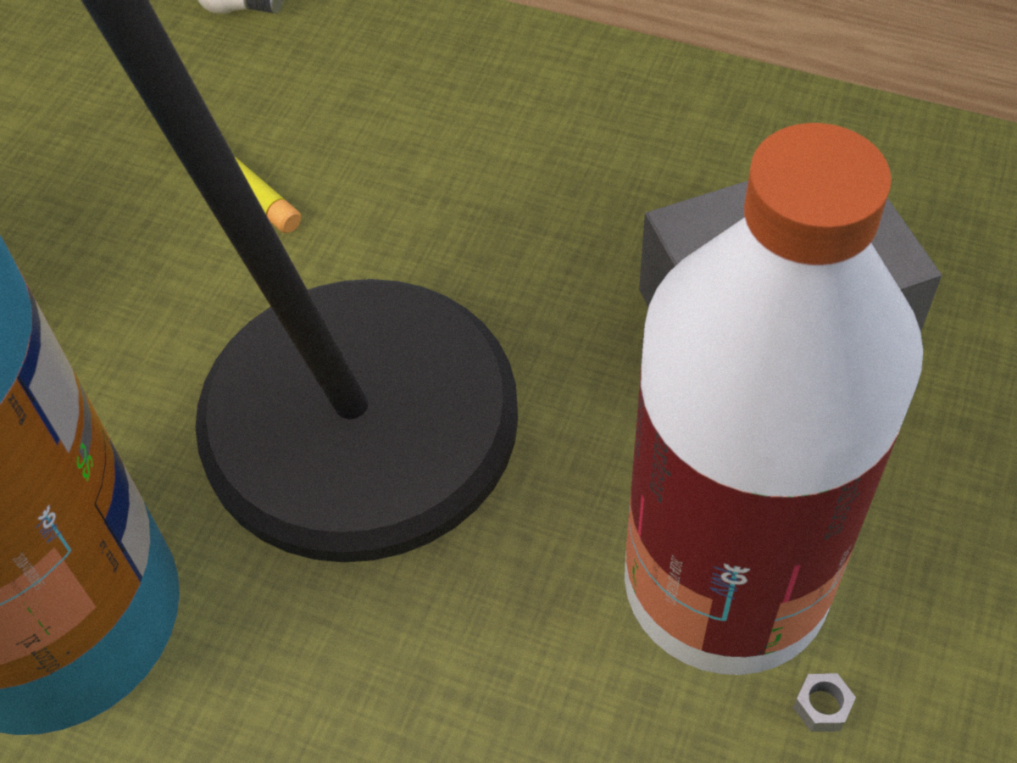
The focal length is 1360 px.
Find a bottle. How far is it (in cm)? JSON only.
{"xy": [768, 409], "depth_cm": 32.0}
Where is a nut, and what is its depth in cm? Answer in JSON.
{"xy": [834, 689], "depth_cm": 43.3}
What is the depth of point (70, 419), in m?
0.361
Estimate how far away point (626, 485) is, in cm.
48.2
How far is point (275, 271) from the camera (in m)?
0.378
